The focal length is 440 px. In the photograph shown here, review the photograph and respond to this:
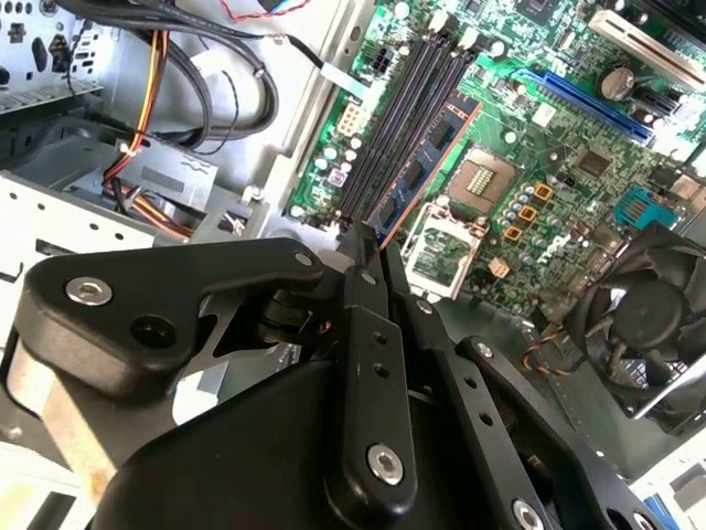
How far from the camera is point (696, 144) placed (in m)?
0.31

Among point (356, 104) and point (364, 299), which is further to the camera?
point (356, 104)

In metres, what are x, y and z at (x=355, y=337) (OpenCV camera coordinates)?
(0.001, 0.015, 0.087)

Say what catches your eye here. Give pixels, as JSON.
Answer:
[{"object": "ram", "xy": [425, 166]}]

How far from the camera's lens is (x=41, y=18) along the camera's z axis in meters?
0.22

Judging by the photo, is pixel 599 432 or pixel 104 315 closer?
pixel 104 315

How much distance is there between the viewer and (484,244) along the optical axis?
34.2 cm

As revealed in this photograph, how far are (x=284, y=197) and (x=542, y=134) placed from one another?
0.19 m

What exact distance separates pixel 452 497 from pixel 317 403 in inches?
1.06

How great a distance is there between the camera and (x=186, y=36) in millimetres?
271

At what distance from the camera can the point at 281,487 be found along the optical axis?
0.06 m

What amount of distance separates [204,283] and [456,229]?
0.886ft

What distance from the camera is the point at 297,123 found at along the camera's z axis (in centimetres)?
30.9

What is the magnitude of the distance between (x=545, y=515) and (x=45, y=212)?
0.19 metres

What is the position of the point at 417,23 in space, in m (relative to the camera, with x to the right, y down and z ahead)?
(0.040, -0.148, 0.266)

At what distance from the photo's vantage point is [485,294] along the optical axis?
0.36 meters

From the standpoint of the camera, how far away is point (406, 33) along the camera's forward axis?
269 millimetres

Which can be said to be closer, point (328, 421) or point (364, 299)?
point (328, 421)
